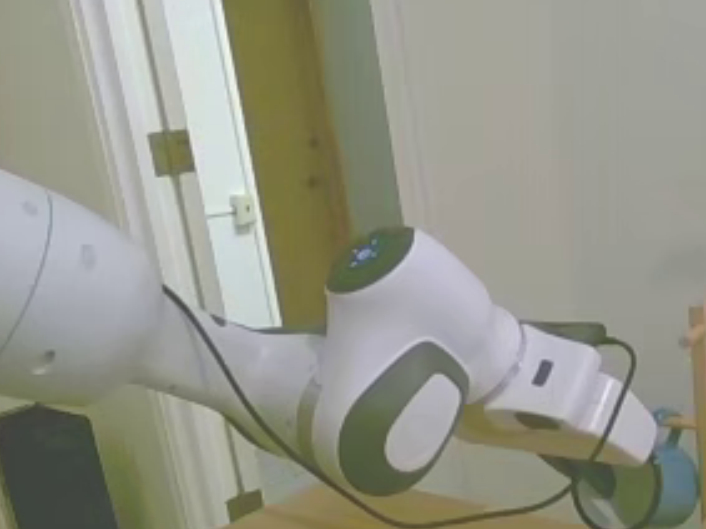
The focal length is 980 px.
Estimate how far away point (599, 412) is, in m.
0.709
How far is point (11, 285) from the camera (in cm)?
45.9
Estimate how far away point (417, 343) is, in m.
0.648
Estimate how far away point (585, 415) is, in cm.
70.9
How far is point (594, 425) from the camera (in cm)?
70.6
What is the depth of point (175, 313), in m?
0.641
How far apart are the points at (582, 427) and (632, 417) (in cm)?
4.4
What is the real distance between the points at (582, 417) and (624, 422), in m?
0.034
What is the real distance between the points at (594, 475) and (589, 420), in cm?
13.4
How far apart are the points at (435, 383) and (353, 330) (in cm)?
6.4
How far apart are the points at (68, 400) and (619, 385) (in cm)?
37.9
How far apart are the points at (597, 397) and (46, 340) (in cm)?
38.1
